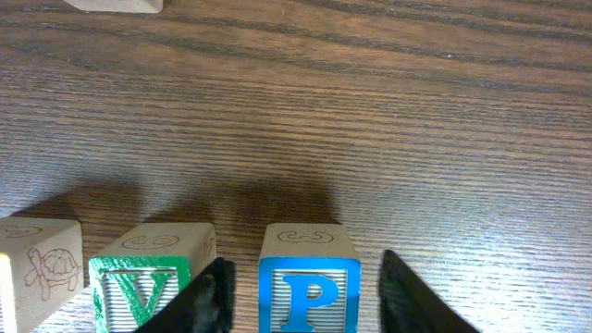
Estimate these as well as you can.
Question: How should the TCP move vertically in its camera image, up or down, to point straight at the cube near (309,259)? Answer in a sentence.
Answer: In the wrist camera frame, the gripper points at the cube near (309,259) by going up.

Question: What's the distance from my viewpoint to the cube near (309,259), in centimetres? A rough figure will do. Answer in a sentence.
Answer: The photo places the cube near (309,259) at a depth of 9 centimetres.

